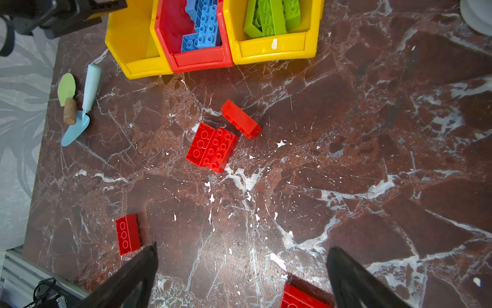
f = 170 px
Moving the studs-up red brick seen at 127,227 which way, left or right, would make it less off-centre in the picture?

right

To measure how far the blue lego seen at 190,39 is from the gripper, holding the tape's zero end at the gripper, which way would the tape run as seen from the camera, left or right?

left

